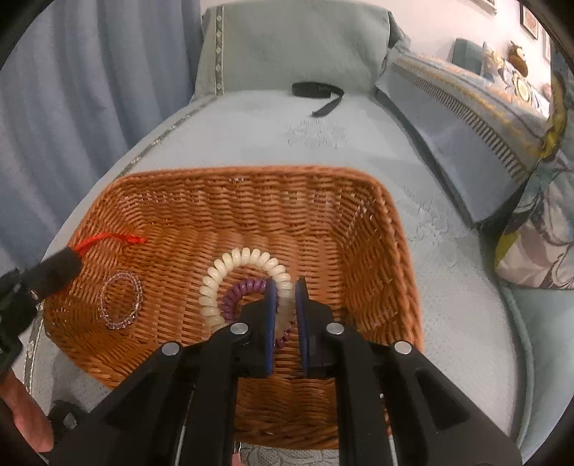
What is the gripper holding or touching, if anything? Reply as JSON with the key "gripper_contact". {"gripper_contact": "white beaded loop"}
Depth to the wicker basket near (251, 183), please. 18.8 cm.
does the black strap near (318, 91) sit further than 100 cm away from the lens No.
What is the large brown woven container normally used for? Holding or storing items
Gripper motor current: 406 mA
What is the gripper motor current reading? 406 mA
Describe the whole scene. A brown woven basket with a few beaded loops inside sits on a grey fabric surface. Black gripper parts reach in from the bottom of the view. Patterned cushions or fabric are on the right, and a small black item lies behind the basket.
